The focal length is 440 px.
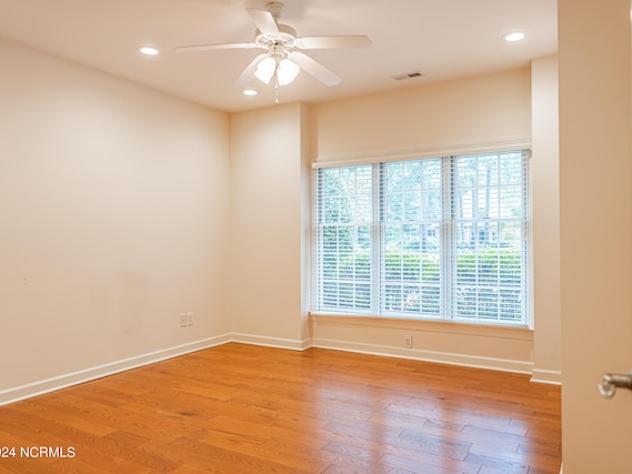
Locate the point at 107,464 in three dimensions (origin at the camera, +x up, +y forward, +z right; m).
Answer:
(-1.25, 2.46, -1.14)

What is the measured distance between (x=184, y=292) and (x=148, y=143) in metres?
1.65

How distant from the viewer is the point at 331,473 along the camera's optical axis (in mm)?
2305

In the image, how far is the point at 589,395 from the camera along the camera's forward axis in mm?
1884

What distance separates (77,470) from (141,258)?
240 centimetres

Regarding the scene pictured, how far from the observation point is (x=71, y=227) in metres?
3.92

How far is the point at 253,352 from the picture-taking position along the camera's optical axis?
497 centimetres

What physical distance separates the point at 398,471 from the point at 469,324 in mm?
2247

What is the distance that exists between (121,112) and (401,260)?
3.18 metres

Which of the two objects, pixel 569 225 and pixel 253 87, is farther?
pixel 253 87

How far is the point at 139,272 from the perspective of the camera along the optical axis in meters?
4.49

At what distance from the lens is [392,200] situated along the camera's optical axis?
4720 millimetres

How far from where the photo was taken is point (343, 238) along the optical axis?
5.02m

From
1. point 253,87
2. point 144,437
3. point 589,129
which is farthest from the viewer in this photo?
point 253,87

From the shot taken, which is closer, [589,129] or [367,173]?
[589,129]

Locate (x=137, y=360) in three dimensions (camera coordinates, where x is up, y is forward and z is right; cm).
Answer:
(-123, 445, -178)

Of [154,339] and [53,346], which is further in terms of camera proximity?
[154,339]

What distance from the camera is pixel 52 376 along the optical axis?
3.76 m

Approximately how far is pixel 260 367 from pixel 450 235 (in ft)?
7.51

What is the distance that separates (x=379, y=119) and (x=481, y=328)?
2.41 meters

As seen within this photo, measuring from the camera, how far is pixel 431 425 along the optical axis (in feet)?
9.50

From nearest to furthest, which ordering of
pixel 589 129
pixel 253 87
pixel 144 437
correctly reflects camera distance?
pixel 589 129 → pixel 144 437 → pixel 253 87

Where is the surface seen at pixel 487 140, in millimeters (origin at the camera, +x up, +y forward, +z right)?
(924, 4165, 1638)
